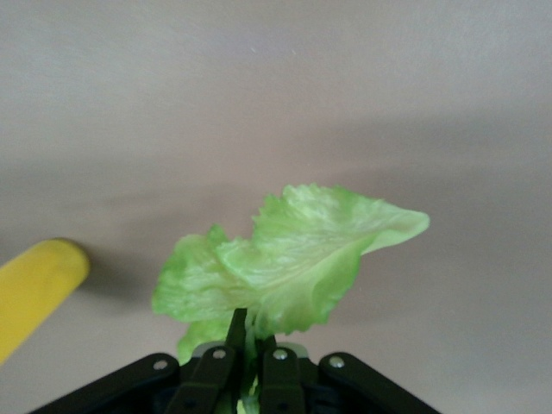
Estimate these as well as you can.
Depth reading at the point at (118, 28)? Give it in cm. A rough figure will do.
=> Maybe 23 centimeters.
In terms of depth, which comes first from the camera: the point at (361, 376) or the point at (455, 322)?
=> The point at (361, 376) is in front.
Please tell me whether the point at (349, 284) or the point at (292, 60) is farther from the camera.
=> The point at (292, 60) lies farther out.
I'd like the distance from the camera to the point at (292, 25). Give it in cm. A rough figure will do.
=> About 23 centimeters from the camera.
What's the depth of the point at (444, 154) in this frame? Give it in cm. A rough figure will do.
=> Its depth is about 26 centimeters.
